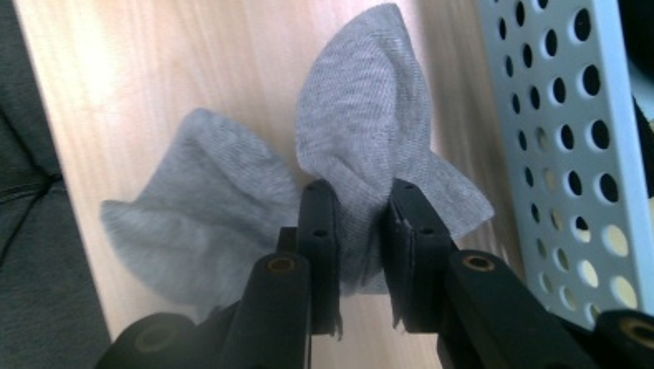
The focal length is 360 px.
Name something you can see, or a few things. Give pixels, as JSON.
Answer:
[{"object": "grey sock", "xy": [365, 128]}]

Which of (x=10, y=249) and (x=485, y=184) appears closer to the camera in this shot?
(x=485, y=184)

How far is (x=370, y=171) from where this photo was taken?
0.095m

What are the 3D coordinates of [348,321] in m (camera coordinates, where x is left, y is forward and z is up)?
(-0.011, 0.178, -0.068)

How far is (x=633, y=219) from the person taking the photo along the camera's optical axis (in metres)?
0.088

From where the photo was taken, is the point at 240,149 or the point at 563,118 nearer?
the point at 563,118

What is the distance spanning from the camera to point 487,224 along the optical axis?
171 mm

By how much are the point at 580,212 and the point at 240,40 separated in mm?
154

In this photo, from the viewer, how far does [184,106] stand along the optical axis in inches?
6.82

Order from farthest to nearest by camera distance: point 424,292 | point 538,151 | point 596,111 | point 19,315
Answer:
1. point 19,315
2. point 538,151
3. point 596,111
4. point 424,292

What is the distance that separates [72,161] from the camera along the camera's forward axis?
0.581 feet

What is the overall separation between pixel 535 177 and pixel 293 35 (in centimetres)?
12.1

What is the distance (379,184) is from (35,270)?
30.5cm

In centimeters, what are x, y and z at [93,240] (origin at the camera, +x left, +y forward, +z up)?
(11.8, 18.1, -2.9)

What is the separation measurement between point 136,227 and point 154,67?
81 mm

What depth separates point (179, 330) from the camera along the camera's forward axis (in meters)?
0.058

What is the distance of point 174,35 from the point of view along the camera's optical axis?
17.0 cm

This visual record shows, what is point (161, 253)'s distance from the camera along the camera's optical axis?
0.126 metres
